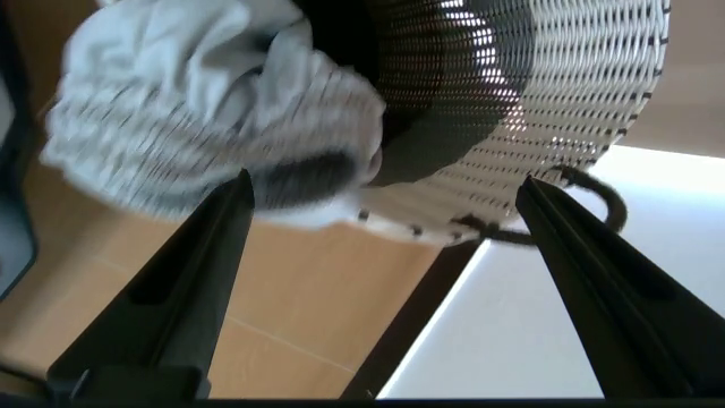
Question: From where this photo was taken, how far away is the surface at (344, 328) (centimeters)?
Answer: 78 cm

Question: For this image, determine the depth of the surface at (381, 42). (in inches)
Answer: 24 in

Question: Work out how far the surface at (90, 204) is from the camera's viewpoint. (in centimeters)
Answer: 53 cm

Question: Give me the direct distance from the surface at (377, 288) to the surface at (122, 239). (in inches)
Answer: 19 in

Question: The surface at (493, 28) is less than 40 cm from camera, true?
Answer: no

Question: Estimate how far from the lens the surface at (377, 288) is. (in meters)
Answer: 0.78 m

